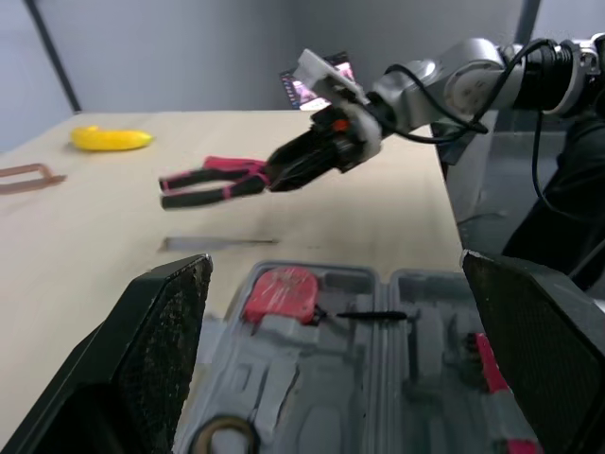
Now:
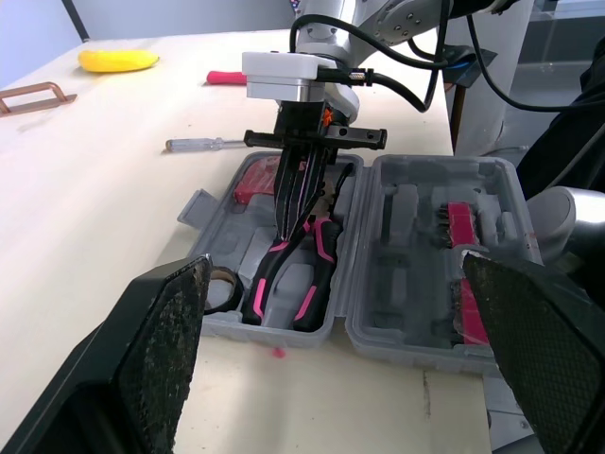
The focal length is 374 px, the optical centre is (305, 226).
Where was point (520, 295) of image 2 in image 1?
on the gripper
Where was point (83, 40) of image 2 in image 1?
[75, 112]
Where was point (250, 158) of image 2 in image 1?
[259, 267]
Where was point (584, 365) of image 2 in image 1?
on the gripper
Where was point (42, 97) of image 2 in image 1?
[28, 178]
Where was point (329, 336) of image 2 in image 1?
out of view
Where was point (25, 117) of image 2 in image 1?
[8, 199]
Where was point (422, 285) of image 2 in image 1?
[462, 440]
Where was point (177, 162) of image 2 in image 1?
hidden
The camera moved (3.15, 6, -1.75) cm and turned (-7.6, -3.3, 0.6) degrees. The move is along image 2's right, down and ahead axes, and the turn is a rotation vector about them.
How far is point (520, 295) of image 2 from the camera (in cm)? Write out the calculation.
Match in image 1: it moves with the camera, so can't triangulate
Depth by eye ≈ 7.8 cm
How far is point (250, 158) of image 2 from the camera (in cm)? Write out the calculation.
Match in image 1: (259, 267)
Lens distortion: small
Corrected for the turn = (259, 267) rotated by (7.6, 3.3, -0.6) degrees = (281, 217)
Parallax in y = 217 - 158 = 59 px
Pixels from centre = 217 - 226 = -9 px
Depth = (focal length × move down - pixels from centre × move ahead) / parallax = (374 × 6 - (-9) × (-1.75)) / 59 = (2244 - 15.75) / 59 = 2228.25 / 59 = 37.8 cm
